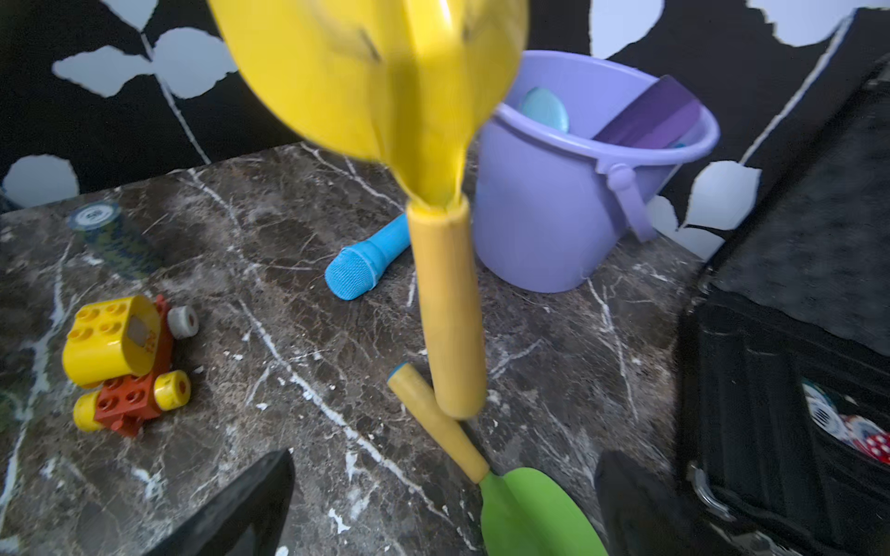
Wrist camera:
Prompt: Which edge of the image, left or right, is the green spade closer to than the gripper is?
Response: right

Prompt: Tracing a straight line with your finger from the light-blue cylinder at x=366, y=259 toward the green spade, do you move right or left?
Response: right

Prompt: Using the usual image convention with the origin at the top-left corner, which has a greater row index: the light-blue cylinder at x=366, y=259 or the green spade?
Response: the green spade

